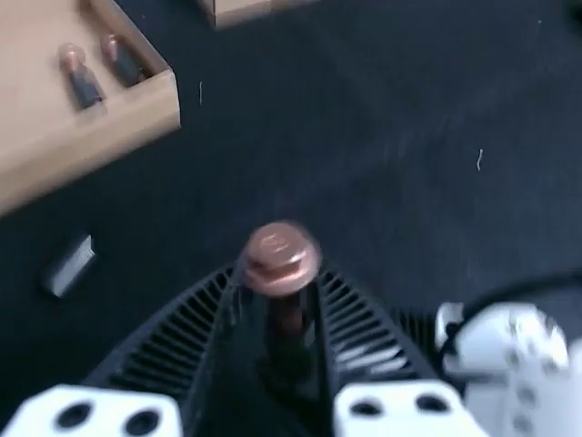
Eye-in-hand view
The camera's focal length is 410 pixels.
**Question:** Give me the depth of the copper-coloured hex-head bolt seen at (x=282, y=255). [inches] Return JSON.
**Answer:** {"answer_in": 4.3}

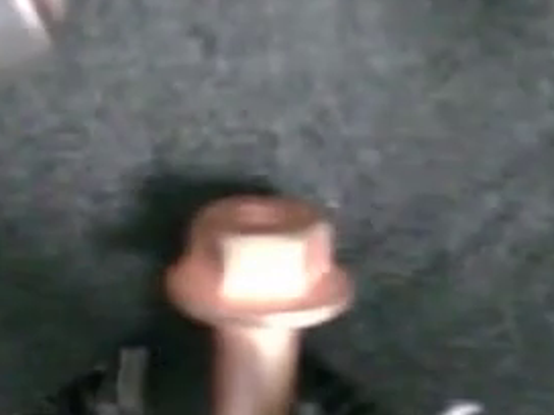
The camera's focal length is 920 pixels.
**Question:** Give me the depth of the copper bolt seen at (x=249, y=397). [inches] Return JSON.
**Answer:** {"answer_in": 4.6}

